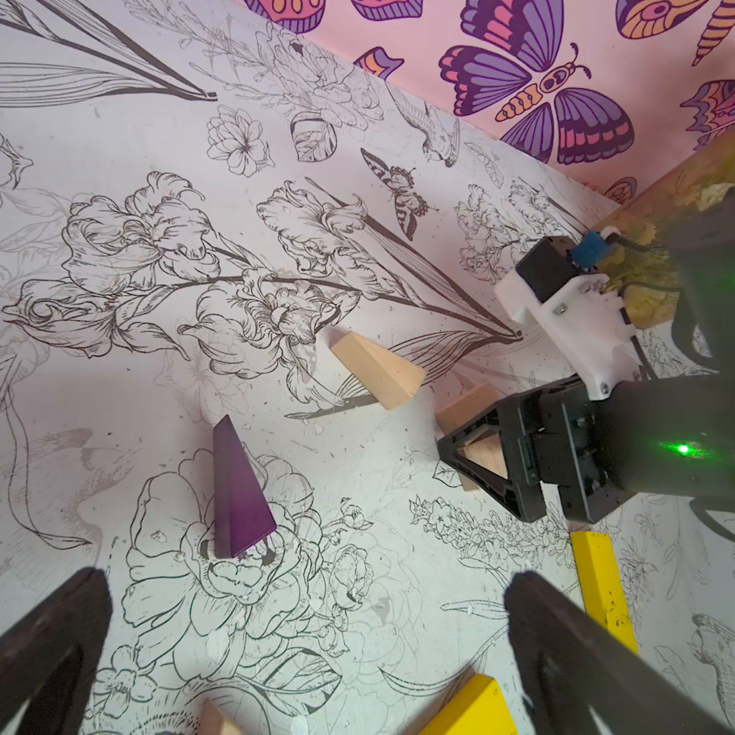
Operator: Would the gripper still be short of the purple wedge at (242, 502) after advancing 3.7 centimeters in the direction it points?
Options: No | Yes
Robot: Yes
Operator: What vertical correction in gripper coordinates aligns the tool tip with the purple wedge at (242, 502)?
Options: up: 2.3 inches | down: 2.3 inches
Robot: down: 2.3 inches
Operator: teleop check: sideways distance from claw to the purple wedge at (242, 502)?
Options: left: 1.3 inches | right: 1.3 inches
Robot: left: 1.3 inches
